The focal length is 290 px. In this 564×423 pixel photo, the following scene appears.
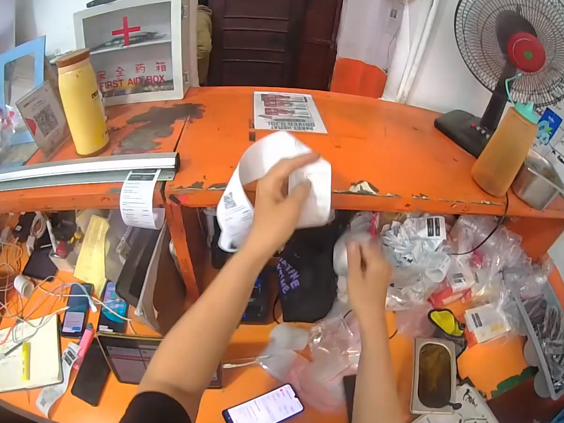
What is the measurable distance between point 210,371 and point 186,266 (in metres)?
0.306

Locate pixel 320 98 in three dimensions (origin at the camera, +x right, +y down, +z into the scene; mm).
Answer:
(102, -300, 713)

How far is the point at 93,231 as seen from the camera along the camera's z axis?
66.1cm

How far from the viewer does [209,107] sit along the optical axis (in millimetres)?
609

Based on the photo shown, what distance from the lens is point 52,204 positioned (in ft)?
1.286

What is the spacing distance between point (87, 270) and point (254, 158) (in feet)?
2.050

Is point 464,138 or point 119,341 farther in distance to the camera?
point 464,138

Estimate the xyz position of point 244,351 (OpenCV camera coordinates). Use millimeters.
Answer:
(-85, 314, 586)

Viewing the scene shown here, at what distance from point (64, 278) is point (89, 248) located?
0.509 ft

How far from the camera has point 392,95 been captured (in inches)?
32.46

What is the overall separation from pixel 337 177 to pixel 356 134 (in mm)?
173

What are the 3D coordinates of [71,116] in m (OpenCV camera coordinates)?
(-0.372, -0.179, 0.390)

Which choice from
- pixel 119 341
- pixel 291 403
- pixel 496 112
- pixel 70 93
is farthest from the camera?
pixel 496 112

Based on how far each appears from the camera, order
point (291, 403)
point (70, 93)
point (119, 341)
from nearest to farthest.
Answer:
point (70, 93), point (119, 341), point (291, 403)

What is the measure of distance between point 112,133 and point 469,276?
3.200 feet

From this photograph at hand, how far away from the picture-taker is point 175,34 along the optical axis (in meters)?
0.525

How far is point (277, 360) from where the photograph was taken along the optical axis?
592 millimetres

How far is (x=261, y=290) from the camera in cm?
68.3

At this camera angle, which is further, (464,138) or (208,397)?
(464,138)

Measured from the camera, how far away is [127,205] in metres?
0.401

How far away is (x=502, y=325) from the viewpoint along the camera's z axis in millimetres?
624

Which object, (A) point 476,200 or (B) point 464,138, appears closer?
(A) point 476,200

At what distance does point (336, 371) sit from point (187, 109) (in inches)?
27.58
